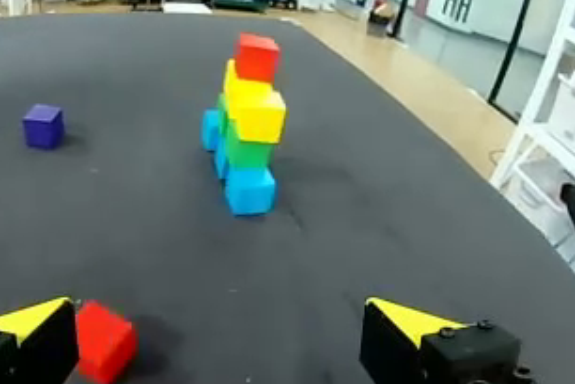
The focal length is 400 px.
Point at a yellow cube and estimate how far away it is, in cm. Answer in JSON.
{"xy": [256, 117], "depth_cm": 29.3}
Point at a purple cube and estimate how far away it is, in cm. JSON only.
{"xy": [44, 121], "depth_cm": 33.3}
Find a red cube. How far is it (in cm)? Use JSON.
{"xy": [106, 337], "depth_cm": 18.0}
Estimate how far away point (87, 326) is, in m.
0.184
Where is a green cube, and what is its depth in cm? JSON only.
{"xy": [245, 155], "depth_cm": 31.1}
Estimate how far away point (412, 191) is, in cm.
38.2
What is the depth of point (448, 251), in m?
0.312
